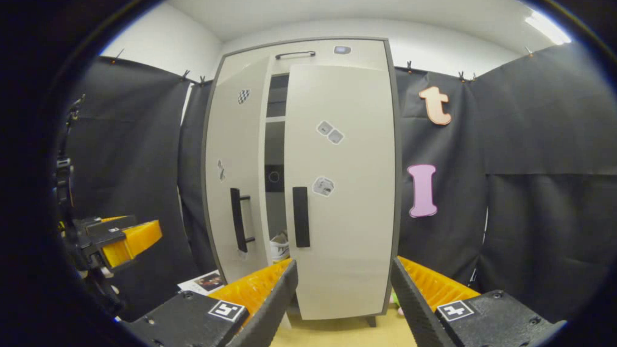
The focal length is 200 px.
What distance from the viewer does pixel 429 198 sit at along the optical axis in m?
0.928

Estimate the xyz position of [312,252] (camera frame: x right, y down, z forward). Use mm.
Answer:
(3, 207, 421)

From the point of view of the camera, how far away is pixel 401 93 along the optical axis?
98.1 centimetres

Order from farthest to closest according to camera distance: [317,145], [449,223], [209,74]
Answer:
[209,74] → [449,223] → [317,145]

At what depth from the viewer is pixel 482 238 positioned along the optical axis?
2.643 ft

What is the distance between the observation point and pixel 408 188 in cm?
96.5

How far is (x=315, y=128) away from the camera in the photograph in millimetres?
416

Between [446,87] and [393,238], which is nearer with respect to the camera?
[393,238]

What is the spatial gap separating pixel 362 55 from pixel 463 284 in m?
1.637

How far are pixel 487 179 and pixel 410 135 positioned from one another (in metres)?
0.583

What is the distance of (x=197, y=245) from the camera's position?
1095 millimetres

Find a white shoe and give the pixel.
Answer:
(280, 246)

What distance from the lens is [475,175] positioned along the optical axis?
844mm

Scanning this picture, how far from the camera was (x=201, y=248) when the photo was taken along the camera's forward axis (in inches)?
42.96

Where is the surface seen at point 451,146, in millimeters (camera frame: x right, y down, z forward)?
(815, -198, 898)

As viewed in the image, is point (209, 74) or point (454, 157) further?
point (209, 74)

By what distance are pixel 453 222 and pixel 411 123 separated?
28.33 inches

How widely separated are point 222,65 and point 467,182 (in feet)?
4.454
